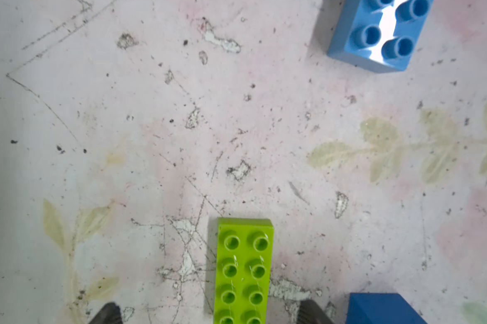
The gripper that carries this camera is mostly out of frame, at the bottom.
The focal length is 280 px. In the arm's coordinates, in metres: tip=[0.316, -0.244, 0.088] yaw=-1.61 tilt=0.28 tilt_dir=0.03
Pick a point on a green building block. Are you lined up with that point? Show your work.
Green building block: pixel (245, 235)
Going straight down, the gripper lands at: (212, 226)
Gap right in the picture ≈ 0.018 m
Gap up in the picture ≈ -0.001 m
Picture right, in the arm's axes = (cos(yaw), sin(yaw)) = (cos(-1.61), sin(-1.61)) = (-0.039, -0.999)
Picture up, in the arm's axes = (-sin(yaw), cos(yaw)) = (0.999, -0.039)
Move = gap right · picture right + gap up · picture up = 0.018 · (-0.039, -0.999) + (-0.001) · (0.999, -0.039) = (-0.002, -0.018) m
New position = tip + move = (0.316, -0.244) + (-0.002, -0.018) = (0.314, -0.262) m
Length of the move = √((-0.002)² + (-0.018)²) = 0.018 m
Lined up (within 0.02 m)? 0.018 < 0.02, so yes
